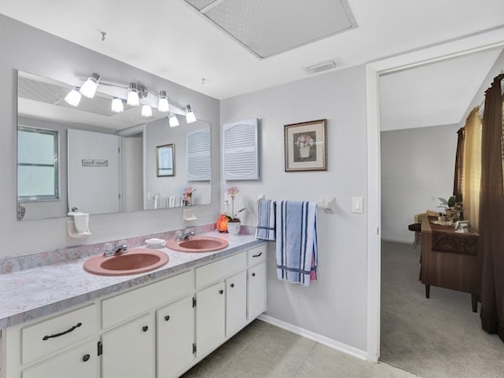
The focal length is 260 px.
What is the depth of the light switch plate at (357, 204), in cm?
197.1
